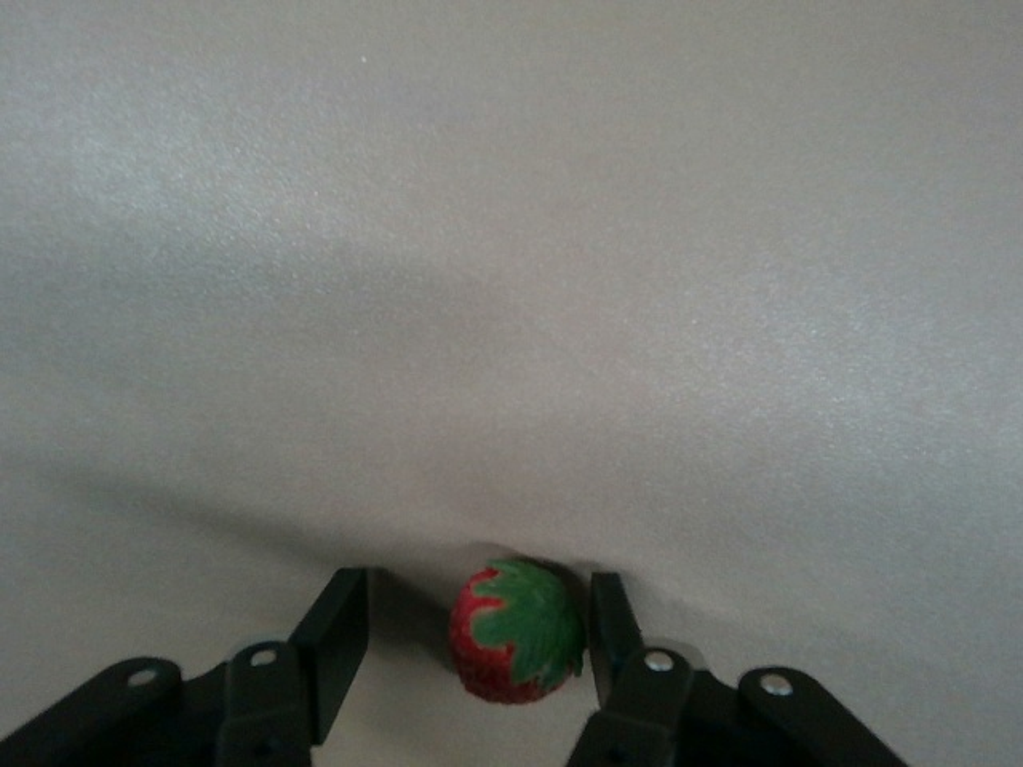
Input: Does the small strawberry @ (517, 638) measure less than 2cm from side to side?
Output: nope
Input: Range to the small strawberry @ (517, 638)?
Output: 5.2in, roughly.
